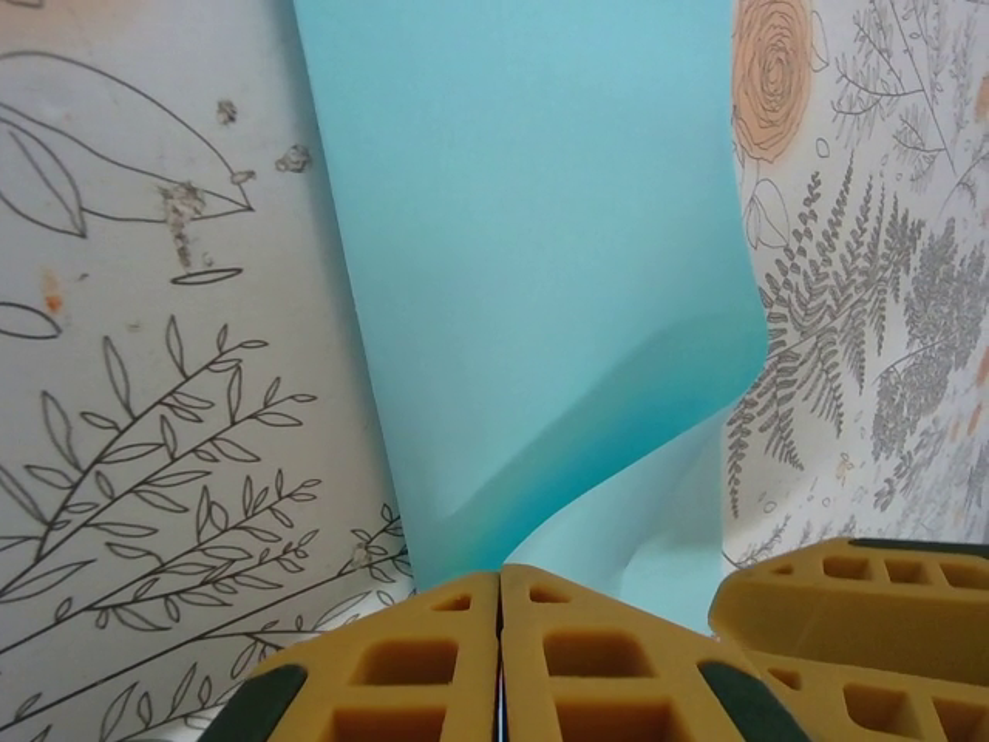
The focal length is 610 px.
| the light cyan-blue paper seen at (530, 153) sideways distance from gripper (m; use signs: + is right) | 0.005 |
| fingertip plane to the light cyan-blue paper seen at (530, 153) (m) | 0.035 |
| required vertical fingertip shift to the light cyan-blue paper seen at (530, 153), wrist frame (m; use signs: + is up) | 0.061 |
